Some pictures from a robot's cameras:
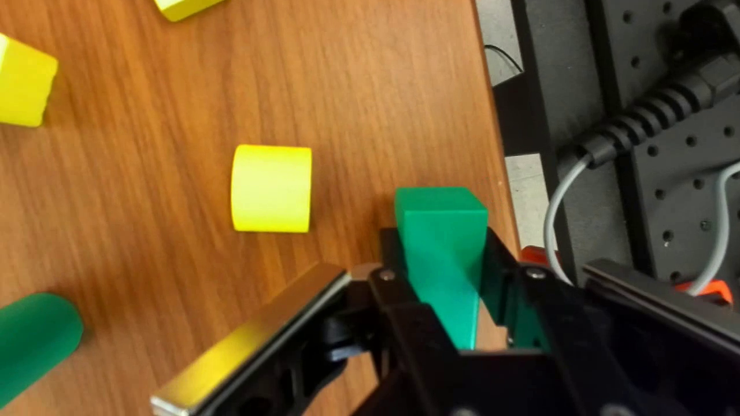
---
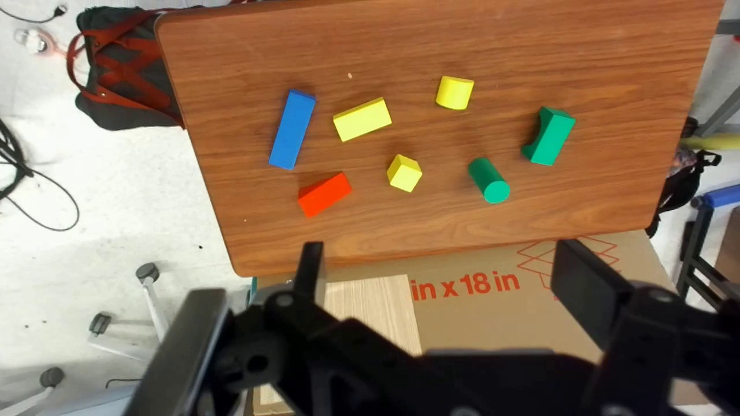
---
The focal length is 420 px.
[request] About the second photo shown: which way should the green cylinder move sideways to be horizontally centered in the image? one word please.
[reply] left
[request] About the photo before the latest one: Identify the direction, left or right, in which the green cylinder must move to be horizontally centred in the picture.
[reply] right
